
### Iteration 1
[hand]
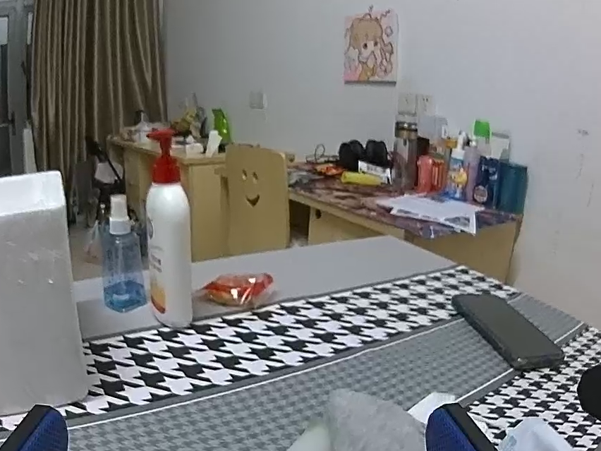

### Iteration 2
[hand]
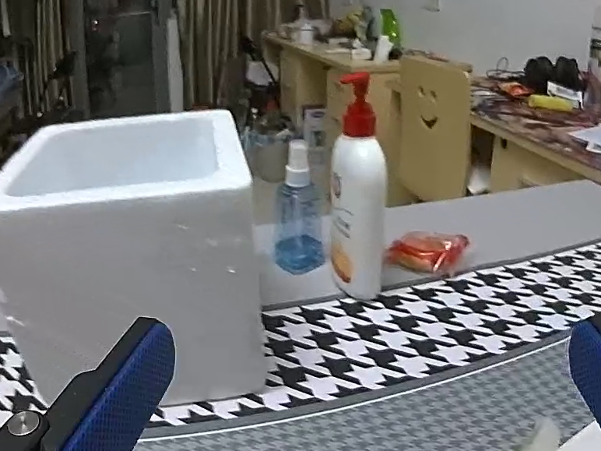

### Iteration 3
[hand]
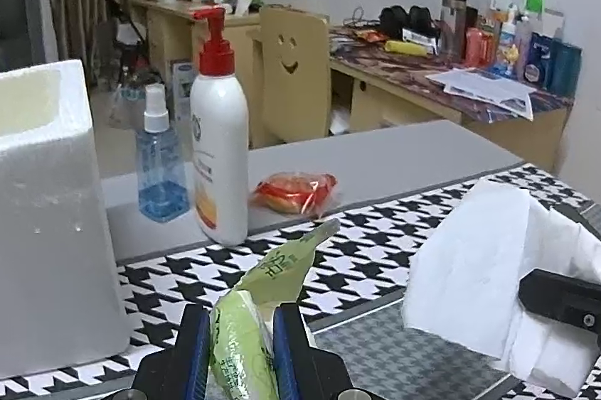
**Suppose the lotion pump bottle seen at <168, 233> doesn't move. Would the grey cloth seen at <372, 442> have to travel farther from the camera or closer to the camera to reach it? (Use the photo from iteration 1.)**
farther

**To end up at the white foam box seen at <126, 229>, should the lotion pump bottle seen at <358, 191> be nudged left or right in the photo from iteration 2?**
left

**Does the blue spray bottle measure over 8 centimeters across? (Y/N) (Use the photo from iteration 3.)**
N

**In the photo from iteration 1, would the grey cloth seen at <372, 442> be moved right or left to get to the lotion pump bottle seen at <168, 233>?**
left

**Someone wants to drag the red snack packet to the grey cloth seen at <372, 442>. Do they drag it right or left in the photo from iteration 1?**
right

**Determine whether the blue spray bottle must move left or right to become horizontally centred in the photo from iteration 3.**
right

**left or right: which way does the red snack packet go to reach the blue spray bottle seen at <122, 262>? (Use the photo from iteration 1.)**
left

